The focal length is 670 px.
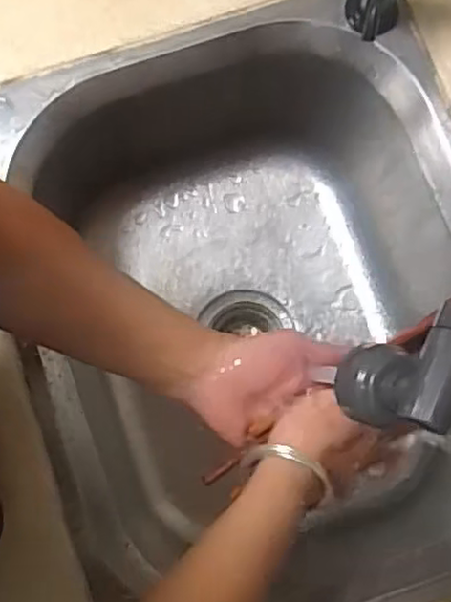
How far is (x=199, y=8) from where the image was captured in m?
0.587

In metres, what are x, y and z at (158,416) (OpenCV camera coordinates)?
(-0.077, 0.130, 0.738)

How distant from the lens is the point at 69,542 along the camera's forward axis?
1.634 ft

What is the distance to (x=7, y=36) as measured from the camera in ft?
1.875

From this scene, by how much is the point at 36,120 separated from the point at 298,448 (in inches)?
13.74

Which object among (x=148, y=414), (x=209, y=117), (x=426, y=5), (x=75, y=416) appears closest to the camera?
(x=75, y=416)

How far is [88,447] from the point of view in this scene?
52.8 cm

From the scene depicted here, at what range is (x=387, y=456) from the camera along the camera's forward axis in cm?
56.1

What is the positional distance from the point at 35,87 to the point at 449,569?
509 millimetres

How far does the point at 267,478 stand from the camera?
434 millimetres

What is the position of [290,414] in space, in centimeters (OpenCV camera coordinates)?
(4.4, 7.9, 46.4)

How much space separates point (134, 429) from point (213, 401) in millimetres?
267

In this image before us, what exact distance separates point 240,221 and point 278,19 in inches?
8.94

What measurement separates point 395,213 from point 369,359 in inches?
12.45

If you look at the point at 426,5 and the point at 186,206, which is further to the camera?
the point at 186,206

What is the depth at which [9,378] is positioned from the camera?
52.3 centimetres

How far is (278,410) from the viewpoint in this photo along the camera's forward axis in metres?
0.472

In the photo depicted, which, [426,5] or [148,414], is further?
[148,414]

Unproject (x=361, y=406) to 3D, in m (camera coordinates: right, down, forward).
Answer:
(0.078, 0.062, 0.394)

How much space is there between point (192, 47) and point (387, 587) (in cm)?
47.0

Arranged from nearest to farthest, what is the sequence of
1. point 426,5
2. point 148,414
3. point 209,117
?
point 426,5 → point 209,117 → point 148,414

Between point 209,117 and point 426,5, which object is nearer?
point 426,5

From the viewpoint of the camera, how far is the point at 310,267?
0.755m
